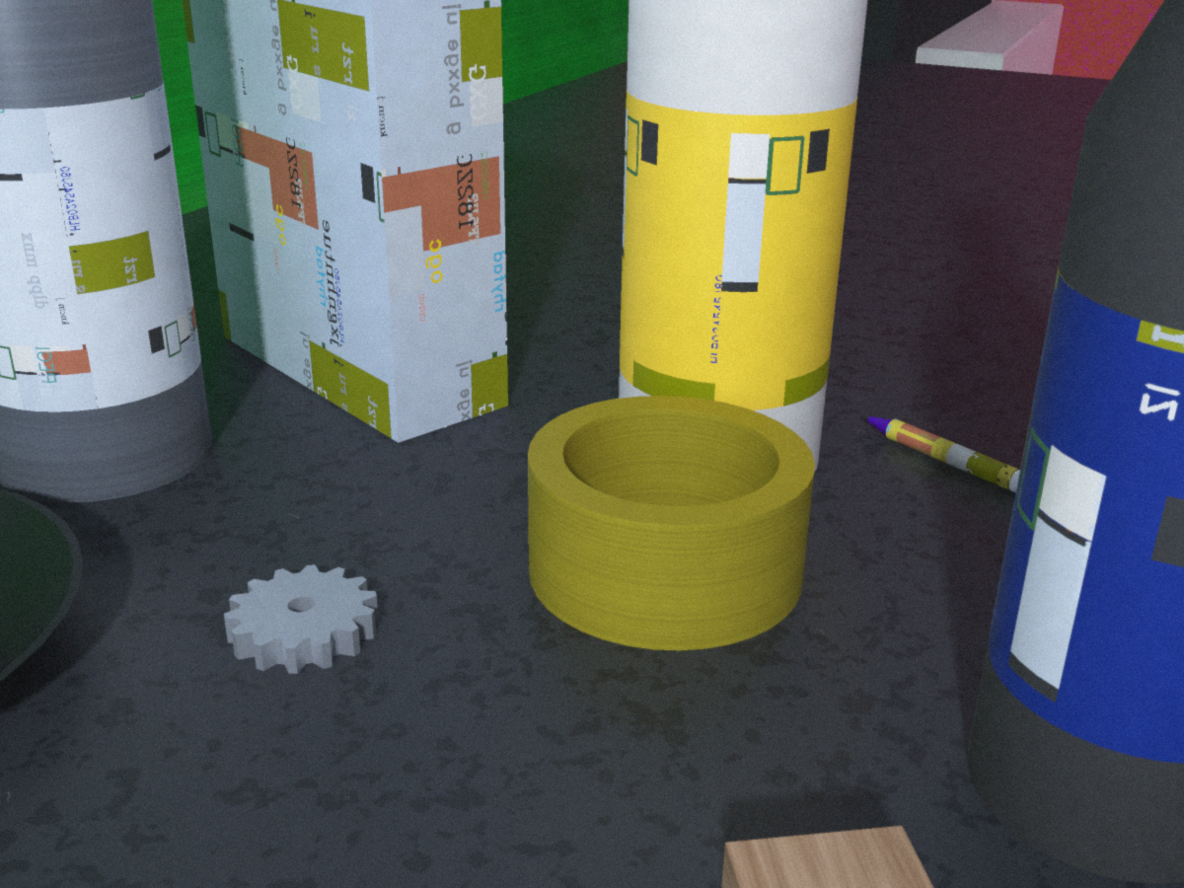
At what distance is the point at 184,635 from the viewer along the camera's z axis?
41.5cm

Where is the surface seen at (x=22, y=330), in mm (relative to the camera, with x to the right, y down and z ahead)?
(-213, -43, 463)

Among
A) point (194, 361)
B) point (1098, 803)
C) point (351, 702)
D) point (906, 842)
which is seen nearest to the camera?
point (906, 842)

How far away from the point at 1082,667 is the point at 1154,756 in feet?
0.092

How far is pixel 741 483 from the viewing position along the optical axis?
1.534 feet

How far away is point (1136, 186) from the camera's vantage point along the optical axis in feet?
0.862

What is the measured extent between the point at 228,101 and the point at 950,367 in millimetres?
378

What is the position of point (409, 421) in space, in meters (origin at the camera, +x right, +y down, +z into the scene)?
(-0.081, -0.010, 0.547)

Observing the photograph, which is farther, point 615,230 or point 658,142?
point 615,230

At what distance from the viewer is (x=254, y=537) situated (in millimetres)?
473

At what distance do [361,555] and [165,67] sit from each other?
0.601 metres

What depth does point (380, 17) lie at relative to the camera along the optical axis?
0.470 m

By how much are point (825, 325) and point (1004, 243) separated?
1.304ft

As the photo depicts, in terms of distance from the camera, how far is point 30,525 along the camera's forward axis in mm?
437

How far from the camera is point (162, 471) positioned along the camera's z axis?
507mm

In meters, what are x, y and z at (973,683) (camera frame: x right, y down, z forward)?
(0.123, 0.077, 0.397)

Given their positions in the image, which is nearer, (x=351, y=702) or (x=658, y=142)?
(x=351, y=702)

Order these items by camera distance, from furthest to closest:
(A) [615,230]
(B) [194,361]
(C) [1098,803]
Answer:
(A) [615,230], (B) [194,361], (C) [1098,803]

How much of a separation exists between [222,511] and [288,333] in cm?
13.4

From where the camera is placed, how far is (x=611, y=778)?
13.97 inches

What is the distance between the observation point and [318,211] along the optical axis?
1.776 ft

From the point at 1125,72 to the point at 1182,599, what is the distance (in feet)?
0.393
